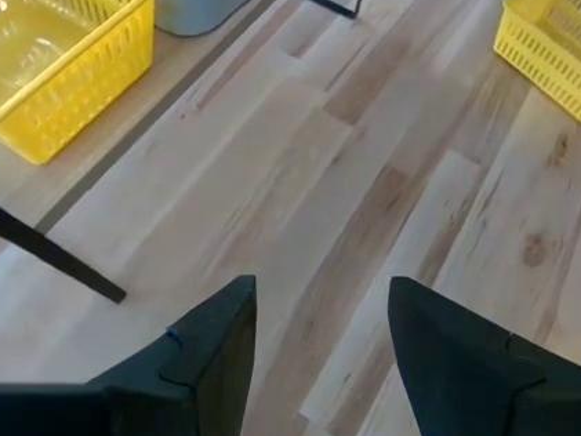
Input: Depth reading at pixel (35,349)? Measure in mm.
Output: Looks like 333 millimetres.
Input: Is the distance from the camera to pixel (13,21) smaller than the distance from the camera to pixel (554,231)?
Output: Yes
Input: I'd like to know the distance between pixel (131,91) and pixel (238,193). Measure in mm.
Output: Just about 159 millimetres.
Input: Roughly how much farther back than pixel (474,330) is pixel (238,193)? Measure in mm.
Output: It's 325 millimetres farther away.
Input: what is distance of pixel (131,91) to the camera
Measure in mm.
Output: Maybe 258 millimetres.
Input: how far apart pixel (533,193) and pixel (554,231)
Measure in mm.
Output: 40 millimetres or so.
